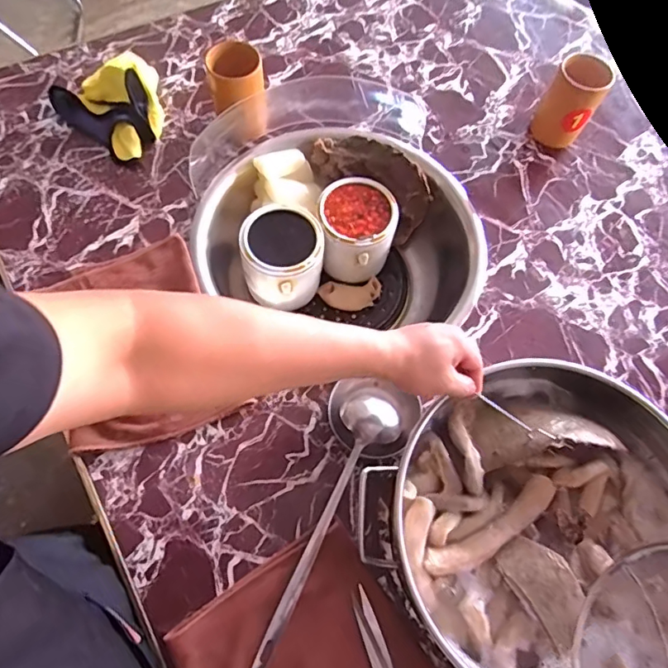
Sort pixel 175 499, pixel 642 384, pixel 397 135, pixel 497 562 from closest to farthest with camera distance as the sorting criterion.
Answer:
pixel 497 562 → pixel 175 499 → pixel 642 384 → pixel 397 135

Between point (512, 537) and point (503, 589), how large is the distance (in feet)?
0.182

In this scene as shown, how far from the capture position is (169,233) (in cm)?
74.9

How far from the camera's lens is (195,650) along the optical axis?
0.535 metres

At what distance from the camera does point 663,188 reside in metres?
0.850

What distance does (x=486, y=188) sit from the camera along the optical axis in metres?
0.834

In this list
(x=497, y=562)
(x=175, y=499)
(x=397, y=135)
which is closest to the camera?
(x=497, y=562)

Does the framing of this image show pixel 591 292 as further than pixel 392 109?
No

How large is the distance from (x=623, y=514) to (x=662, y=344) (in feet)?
0.939

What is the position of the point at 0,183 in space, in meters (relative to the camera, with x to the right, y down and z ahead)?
(-0.520, -0.235, 0.776)

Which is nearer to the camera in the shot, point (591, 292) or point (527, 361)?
point (527, 361)

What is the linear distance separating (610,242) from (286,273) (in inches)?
20.52

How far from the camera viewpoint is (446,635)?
20.69 inches

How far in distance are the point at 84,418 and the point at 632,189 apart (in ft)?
2.958

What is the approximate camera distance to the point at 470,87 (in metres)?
0.928

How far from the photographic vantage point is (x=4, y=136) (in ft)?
2.671

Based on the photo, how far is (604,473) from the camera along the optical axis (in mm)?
580

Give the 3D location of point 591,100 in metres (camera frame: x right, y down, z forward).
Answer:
(0.409, -0.371, 0.791)

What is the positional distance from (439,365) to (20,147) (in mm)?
771

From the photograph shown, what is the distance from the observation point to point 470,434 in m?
0.599

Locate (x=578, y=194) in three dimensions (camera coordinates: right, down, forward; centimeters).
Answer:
(41.0, -23.4, 83.6)

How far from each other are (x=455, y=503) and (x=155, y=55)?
0.925 m
